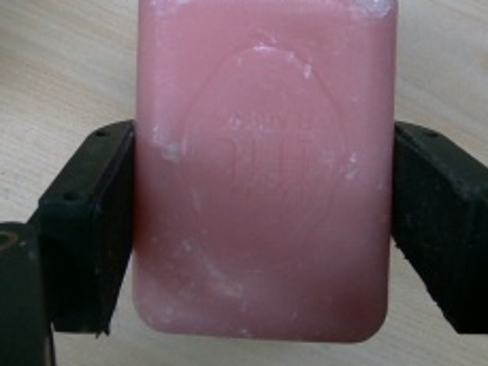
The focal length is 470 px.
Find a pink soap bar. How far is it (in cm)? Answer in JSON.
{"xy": [267, 56], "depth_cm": 8.1}
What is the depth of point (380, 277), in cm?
8.3
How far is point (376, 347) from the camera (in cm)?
16.8
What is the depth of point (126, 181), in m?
0.083
